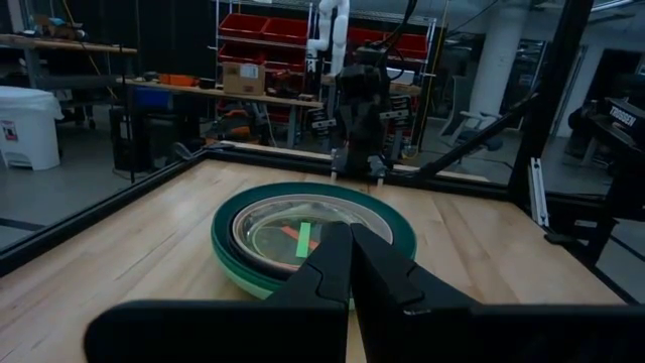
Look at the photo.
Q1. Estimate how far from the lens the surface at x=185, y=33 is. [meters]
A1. The camera sees the surface at x=185, y=33 at a depth of 3.88 m.

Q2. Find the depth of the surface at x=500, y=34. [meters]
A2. The estimated depth of the surface at x=500, y=34 from the camera is 4.12 m.

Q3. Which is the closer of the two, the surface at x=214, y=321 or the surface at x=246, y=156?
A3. Between the surface at x=246, y=156 and the surface at x=214, y=321, the nearer to the camera turns out to be the surface at x=214, y=321.

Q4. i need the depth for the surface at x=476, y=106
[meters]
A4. Seen from the camera, the surface at x=476, y=106 lies at a depth of 4.37 m.

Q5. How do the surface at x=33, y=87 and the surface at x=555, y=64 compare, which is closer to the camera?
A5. Between the surface at x=33, y=87 and the surface at x=555, y=64, the one more in the foreground is the surface at x=555, y=64.

